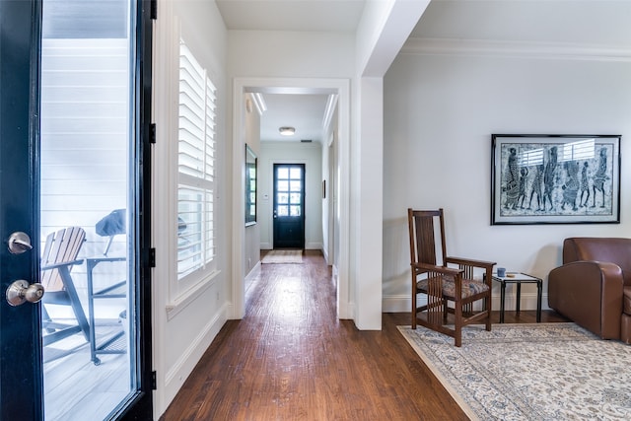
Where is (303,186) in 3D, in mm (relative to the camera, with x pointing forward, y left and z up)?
(7770, 326, 625)

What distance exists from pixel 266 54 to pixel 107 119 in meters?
2.00

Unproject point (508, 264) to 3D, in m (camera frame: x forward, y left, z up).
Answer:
(3.28, -2.15, -0.60)

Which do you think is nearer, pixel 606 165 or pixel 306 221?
pixel 606 165

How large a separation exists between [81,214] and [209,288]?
136 cm

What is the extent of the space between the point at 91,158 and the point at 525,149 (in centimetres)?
382

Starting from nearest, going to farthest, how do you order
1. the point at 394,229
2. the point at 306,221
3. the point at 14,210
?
1. the point at 14,210
2. the point at 394,229
3. the point at 306,221

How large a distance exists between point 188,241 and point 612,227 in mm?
4382

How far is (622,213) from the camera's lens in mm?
3291

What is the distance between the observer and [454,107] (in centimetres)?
320

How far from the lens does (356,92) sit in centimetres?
286

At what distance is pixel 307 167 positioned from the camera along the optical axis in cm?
774

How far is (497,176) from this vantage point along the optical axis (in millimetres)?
3191

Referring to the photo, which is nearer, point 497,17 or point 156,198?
point 156,198

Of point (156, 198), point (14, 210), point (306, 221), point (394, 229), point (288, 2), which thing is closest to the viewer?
point (14, 210)

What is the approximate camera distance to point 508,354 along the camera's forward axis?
88.4 inches

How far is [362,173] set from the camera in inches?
106

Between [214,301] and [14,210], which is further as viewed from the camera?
[214,301]

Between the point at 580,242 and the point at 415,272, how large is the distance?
5.99 feet

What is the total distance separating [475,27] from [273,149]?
216 inches

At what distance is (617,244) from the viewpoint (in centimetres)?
296

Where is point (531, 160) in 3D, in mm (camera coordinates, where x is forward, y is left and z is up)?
(3215, -2365, 550)

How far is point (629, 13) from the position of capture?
2660 millimetres
